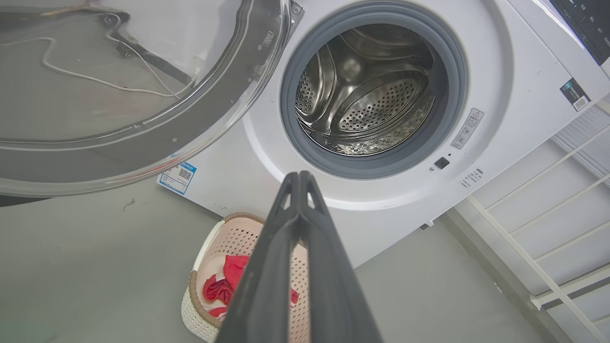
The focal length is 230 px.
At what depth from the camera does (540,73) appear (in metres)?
0.369

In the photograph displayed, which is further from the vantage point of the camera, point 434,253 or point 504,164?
point 434,253

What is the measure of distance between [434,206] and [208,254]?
0.514 meters

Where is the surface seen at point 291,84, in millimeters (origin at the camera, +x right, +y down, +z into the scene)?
(-19, -153, 448)

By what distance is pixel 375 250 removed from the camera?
0.649m

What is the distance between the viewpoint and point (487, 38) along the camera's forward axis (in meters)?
0.364

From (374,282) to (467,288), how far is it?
2.295ft

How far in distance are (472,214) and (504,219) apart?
0.636 feet

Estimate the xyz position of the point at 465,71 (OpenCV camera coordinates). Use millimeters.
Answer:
(287, -164, 400)

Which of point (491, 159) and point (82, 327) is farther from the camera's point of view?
point (491, 159)

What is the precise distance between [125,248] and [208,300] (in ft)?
0.694

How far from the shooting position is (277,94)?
461 millimetres

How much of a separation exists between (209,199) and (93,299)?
0.291 metres

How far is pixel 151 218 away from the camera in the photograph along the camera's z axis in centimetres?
56.7

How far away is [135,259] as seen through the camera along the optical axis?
0.490m

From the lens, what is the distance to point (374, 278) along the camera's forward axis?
2.830 feet

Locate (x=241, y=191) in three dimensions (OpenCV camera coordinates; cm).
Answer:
(-15.1, 6.8, 58.3)

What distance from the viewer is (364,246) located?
0.644 meters

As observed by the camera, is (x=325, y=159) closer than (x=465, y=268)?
Yes

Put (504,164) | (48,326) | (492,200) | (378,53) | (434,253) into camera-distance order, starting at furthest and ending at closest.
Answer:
(492,200), (434,253), (378,53), (504,164), (48,326)

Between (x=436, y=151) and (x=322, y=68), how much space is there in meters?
0.464

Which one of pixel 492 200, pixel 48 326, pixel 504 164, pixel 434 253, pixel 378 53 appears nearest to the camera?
pixel 48 326

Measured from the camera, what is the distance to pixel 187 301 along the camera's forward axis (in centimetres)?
39.7
